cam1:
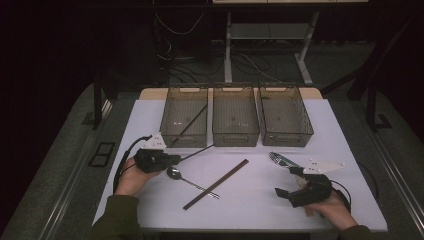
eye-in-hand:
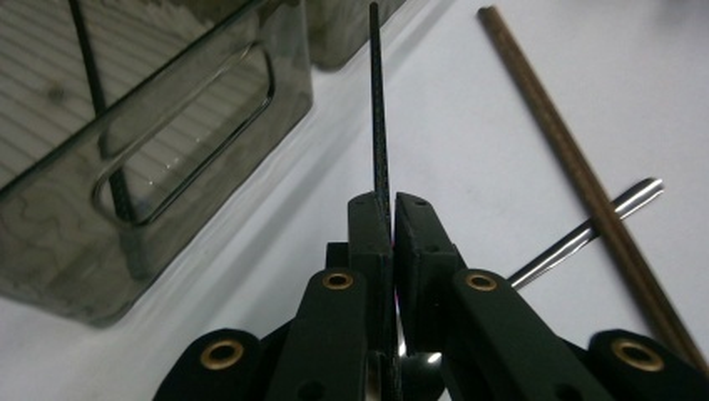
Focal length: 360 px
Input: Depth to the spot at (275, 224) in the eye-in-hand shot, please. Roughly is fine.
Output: 171 millimetres
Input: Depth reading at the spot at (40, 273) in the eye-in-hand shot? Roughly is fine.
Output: 104 millimetres
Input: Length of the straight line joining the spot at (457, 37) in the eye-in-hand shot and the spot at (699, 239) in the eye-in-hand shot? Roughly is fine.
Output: 175 millimetres
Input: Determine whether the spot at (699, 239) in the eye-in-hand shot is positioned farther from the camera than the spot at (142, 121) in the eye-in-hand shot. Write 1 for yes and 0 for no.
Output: 1
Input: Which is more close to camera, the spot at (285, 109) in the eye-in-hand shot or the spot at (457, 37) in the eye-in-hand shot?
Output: The spot at (285, 109) in the eye-in-hand shot
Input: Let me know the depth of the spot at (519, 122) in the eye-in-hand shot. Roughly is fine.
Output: 206 millimetres
